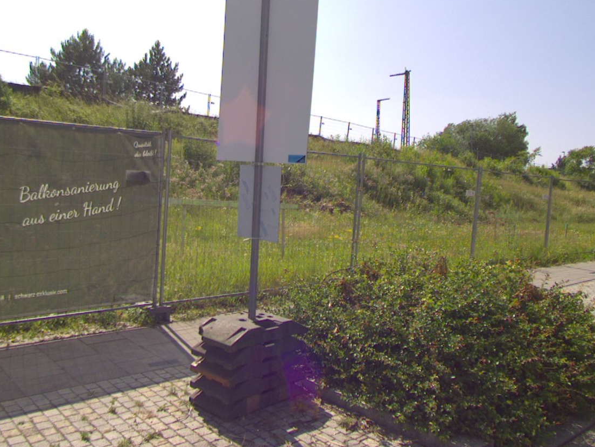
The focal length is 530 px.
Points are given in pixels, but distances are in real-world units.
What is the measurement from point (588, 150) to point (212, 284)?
8738 centimetres

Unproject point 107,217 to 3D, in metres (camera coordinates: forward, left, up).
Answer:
(5.12, 1.88, 0.05)

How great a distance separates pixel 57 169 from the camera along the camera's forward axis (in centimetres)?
470

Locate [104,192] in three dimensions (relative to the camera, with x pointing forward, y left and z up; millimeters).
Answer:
(5092, 1907, 292)

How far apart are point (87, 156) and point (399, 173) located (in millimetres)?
25047

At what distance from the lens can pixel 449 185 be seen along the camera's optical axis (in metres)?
30.6

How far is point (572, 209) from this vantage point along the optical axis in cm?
4085

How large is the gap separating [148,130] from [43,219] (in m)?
1.40

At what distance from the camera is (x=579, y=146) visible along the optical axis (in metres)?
84.3

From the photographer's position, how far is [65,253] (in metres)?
4.84

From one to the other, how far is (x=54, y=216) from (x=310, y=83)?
274 centimetres

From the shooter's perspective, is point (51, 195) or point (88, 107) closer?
point (51, 195)

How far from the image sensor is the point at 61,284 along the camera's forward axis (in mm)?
4859

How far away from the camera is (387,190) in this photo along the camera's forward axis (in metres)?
26.2

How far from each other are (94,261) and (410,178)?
987 inches

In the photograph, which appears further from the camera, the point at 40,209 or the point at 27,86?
the point at 27,86

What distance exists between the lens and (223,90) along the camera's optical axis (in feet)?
12.7

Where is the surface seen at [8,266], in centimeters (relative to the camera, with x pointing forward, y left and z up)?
(452, 258, -37)

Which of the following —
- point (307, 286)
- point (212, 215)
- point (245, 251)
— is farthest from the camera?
point (212, 215)

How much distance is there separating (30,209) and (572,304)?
723cm

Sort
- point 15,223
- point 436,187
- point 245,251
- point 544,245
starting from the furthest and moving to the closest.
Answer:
point 436,187, point 544,245, point 245,251, point 15,223

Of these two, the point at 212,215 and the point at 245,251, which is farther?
the point at 212,215

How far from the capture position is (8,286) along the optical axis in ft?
14.9
